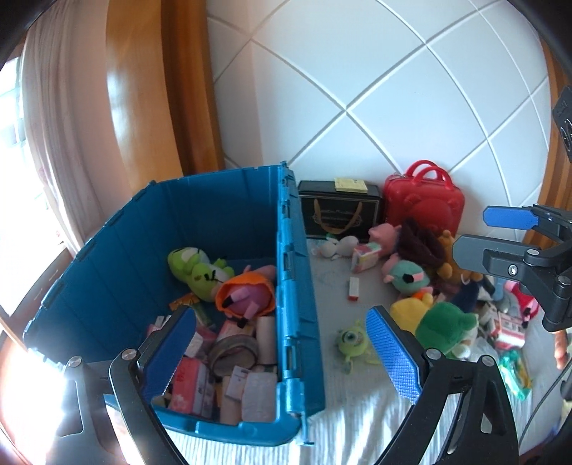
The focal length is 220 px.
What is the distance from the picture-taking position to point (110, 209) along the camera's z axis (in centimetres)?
107.5

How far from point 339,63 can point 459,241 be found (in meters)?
0.72

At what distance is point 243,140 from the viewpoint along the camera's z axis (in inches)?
28.55

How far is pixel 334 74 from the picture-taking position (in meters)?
0.53

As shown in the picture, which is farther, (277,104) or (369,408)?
(277,104)

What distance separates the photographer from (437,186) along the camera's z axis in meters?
0.56

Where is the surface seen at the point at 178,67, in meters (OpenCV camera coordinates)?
(-0.333, -0.572, 0.482)

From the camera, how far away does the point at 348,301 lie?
0.55 m

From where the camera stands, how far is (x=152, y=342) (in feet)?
0.24

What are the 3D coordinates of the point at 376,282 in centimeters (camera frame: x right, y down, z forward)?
(27.2, 10.8, 58.4)

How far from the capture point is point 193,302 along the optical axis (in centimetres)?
55.1

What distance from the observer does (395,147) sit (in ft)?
2.09

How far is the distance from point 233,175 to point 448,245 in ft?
2.07

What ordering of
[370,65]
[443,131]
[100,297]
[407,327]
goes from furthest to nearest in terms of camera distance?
[443,131]
[370,65]
[407,327]
[100,297]

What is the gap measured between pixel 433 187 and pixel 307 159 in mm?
441

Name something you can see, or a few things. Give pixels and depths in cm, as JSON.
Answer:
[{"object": "crate", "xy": [290, 286], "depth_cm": 20.2}]

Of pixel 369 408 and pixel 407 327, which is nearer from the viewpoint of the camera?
pixel 369 408

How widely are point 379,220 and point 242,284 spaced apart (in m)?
0.50
